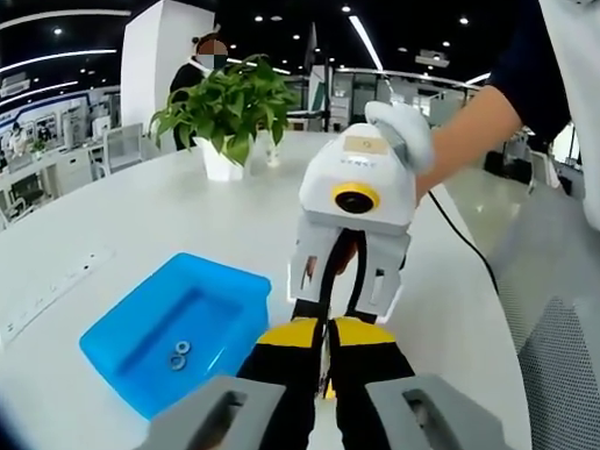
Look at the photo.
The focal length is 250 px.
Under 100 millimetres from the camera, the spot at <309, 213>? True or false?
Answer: False.
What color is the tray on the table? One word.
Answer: Blue
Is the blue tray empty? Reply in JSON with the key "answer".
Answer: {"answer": "no"}
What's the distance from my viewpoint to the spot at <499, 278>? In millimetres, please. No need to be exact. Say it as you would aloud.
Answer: Two hundred seventy-one millimetres.
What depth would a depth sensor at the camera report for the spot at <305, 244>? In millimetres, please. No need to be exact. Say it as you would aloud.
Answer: One hundred eighty-four millimetres.
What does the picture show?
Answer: A hand-held white gripper and a pair of black and yellow gripper fingers meet over a white table with a blue tray and a potted plant, in an office-like room.
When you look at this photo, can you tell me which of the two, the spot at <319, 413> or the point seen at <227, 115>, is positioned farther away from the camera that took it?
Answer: The point seen at <227, 115>.
